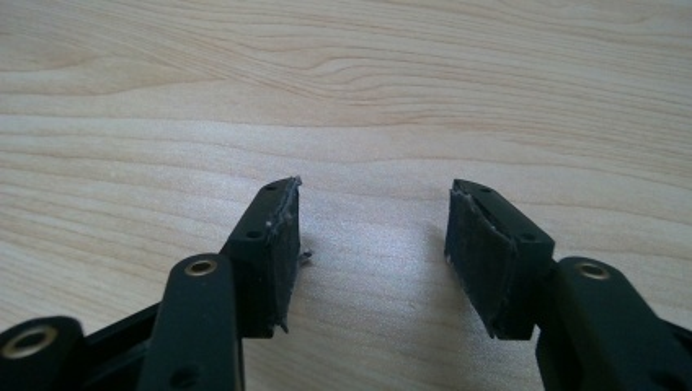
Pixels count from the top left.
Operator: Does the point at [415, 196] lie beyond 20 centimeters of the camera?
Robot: no
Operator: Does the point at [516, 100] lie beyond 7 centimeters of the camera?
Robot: yes
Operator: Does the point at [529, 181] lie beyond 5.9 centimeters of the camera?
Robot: yes
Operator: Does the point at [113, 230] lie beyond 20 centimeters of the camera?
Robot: no
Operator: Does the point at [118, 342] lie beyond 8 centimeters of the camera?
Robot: no
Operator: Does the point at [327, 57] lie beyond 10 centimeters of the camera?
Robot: yes
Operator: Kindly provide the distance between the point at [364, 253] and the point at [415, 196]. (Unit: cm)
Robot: Roughly 2.7 centimeters in a straight line.
